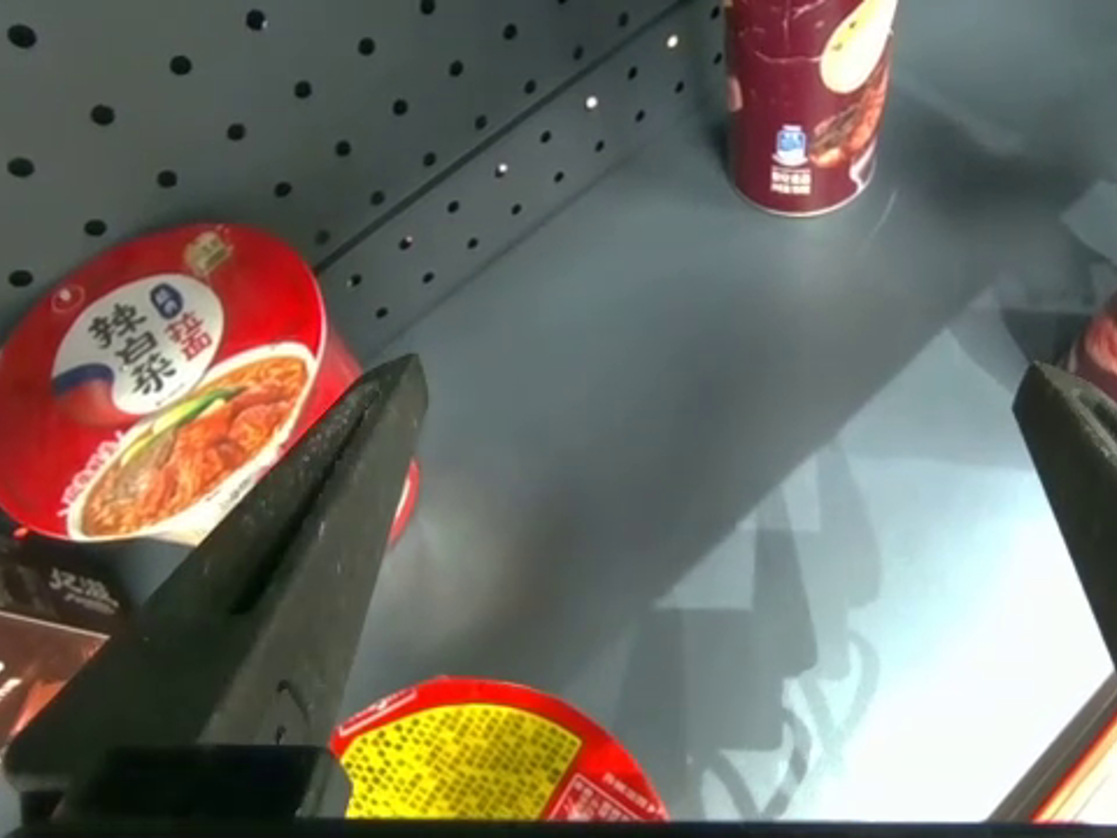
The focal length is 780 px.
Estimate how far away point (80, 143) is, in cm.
21.2
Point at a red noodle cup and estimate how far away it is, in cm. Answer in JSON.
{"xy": [466, 748], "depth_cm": 15.9}
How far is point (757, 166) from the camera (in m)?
0.318
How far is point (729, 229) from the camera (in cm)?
33.9
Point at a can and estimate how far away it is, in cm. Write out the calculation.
Pixel: (178, 361)
Edges: (19, 521), (291, 249)
Apparent size = sqrt((291 - 19)**2 + (521 - 249)**2) = 385 px
Real size ~ 9.8 cm
Distance = focal length * real size / apparent size = 780 * 9.8 / 385 = 19.9 cm
